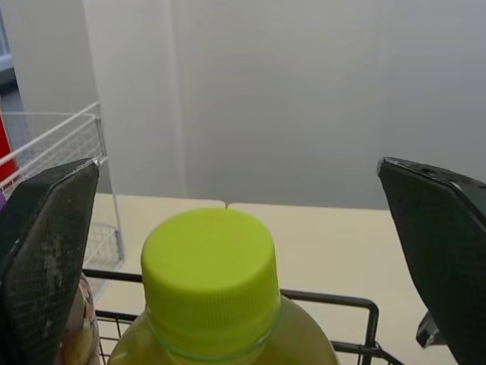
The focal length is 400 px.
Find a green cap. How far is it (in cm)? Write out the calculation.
Location: (212, 295)
Edges: (144, 292), (275, 275)
Size in pixels = sqrt((275 - 144)**2 + (292 - 275)**2) = 132 px
Actual size ~ 2.7 cm
Depth = focal length * actual size / size in pixels = 400 * 2.7 / 132 = 8.2 cm
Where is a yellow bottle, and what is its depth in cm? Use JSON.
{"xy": [217, 317], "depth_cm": 7.6}
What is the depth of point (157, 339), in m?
0.09
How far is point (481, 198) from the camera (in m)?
0.07
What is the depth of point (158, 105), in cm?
94.1
